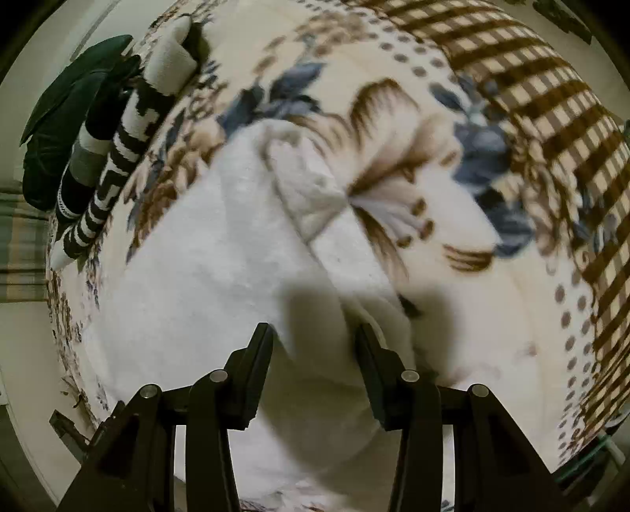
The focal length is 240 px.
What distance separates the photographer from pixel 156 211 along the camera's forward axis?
0.725 feet

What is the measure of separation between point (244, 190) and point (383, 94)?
0.118 meters

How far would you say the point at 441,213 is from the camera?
127 mm

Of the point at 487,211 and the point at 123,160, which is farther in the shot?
the point at 123,160

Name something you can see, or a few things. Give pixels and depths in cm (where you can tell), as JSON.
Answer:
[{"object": "blanket", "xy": [492, 315], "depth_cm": 11.6}, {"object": "thicker cream band", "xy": [311, 197]}]

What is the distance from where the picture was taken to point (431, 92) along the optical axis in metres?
0.120

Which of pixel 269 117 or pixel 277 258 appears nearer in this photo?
pixel 277 258

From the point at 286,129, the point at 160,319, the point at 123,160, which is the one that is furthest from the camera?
the point at 123,160

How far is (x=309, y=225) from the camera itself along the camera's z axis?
145mm

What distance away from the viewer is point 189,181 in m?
0.199

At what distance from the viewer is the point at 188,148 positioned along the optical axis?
20.4 centimetres

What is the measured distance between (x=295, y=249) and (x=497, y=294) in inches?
4.88

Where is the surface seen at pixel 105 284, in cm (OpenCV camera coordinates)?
(-34.7, 2.9, 29.5)

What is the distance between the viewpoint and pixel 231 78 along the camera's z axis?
0.187m

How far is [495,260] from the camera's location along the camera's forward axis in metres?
0.115

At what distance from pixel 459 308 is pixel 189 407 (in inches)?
5.62

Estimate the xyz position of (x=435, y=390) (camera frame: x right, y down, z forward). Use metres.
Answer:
(0.040, 0.040, 0.065)

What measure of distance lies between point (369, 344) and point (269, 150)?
0.127m
